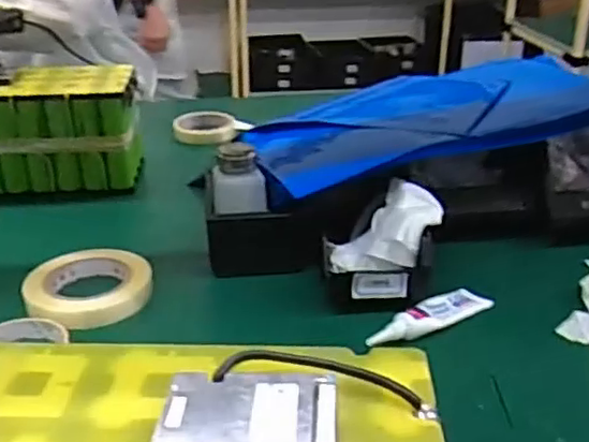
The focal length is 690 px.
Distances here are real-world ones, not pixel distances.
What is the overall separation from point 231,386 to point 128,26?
1508 millimetres

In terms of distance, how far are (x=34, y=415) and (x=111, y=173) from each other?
1.930ft

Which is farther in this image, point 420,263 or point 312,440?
point 420,263

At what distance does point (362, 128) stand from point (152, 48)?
1.081 meters

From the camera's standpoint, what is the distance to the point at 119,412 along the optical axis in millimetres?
337

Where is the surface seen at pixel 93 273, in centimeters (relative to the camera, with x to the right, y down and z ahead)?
(-20.8, 5.4, 72.3)

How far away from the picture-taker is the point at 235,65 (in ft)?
8.933

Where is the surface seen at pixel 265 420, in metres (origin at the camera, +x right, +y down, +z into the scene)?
(-0.013, 0.090, 0.313)

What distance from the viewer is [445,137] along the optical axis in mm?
711

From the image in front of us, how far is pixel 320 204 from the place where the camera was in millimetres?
709

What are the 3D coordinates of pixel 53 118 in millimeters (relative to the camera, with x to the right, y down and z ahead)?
(-299, -127, 862)

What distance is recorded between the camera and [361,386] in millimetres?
348

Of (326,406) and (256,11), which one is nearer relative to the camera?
(326,406)

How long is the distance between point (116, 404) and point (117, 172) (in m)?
0.590

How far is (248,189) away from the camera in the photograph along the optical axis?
27.55 inches

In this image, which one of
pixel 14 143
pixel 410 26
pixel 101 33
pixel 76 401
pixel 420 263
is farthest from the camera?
pixel 410 26

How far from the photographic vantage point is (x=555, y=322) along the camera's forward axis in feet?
2.084

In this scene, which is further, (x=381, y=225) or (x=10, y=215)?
(x=10, y=215)

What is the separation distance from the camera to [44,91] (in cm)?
85.8

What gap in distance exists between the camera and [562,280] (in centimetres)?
68.5

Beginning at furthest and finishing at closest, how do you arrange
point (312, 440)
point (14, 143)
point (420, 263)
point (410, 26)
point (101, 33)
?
point (410, 26) > point (101, 33) > point (14, 143) > point (420, 263) > point (312, 440)

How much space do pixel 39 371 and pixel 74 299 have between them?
1.033ft

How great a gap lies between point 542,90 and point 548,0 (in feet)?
5.980
